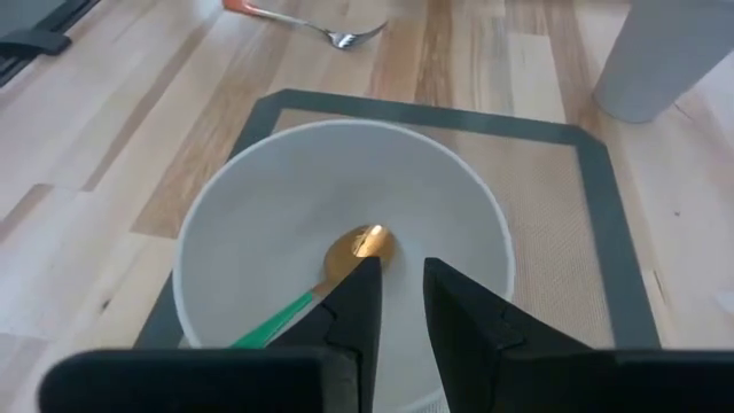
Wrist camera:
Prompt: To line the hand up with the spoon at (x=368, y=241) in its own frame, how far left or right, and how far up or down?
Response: Left 0.4 inches, then down 1.6 inches.

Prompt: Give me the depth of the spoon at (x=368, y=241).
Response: 8.9 inches.

